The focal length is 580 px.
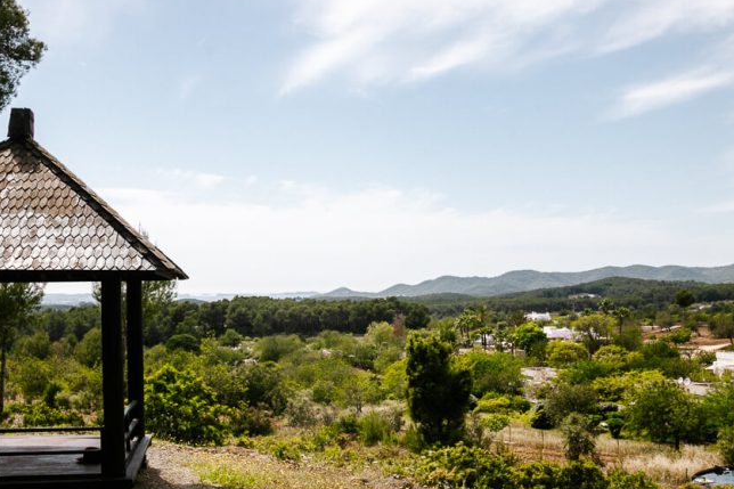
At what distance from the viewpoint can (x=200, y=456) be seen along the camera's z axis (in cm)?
1264

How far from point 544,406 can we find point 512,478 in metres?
28.2

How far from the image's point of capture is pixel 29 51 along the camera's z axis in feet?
46.6

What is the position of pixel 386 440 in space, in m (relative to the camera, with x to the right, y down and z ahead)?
(0.69, 7.49, 21.85)

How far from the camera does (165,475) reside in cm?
1009

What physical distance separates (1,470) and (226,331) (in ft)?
236

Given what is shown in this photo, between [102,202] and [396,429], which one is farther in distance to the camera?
[396,429]

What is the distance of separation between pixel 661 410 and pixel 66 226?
32280mm

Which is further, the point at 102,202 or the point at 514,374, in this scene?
the point at 514,374

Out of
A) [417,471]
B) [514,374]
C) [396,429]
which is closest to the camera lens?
[417,471]

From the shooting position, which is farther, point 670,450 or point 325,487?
point 670,450

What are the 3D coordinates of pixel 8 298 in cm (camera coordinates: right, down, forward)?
(-1284, 191, 1912)

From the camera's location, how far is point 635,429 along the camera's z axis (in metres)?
32.6

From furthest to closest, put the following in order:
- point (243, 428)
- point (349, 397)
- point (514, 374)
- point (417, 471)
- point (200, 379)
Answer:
point (514, 374) > point (349, 397) > point (243, 428) > point (200, 379) > point (417, 471)

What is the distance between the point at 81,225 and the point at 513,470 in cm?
1092

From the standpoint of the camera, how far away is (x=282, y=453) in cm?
1442

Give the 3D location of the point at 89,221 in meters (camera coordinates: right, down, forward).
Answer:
(-3.86, -0.32, 7.61)

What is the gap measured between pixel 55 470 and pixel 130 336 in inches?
107

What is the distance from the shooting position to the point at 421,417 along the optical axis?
24.3m

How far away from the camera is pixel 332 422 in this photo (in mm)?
26645

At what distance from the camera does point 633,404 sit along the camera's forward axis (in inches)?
1325

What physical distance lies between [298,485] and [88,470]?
4.20 m

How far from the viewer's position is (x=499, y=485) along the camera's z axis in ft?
41.7
